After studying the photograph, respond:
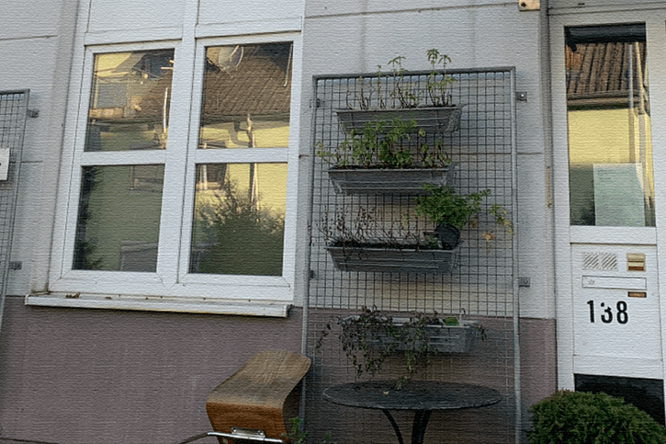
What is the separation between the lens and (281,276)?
384 centimetres

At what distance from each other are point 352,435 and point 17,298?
7.54 feet

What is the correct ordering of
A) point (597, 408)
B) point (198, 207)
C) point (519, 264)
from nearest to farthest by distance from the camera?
point (597, 408) < point (519, 264) < point (198, 207)

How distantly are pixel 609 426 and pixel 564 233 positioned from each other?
3.45 feet

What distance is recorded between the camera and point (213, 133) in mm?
4153

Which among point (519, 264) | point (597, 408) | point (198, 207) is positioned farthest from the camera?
point (198, 207)

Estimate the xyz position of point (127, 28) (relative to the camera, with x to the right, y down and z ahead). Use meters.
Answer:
(-1.41, -1.32, 4.40)

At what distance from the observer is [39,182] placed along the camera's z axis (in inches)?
165

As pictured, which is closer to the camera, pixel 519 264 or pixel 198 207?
pixel 519 264

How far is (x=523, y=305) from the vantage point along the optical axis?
3.41 meters

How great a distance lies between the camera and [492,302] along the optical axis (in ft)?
11.3

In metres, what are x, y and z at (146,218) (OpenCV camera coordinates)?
(-1.20, -0.02, 4.15)

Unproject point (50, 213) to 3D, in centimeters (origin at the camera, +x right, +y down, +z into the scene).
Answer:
(-186, -5, 419)

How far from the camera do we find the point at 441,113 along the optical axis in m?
3.40

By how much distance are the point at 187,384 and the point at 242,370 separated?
523 mm

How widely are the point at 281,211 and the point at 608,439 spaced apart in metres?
2.10

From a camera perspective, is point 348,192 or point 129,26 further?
point 129,26

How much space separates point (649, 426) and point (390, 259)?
4.41 feet

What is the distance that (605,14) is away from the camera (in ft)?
11.9

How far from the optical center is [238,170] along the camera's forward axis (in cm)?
406

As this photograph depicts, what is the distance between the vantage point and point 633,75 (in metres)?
3.59

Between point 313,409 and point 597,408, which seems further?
point 313,409

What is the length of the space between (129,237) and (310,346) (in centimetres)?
145
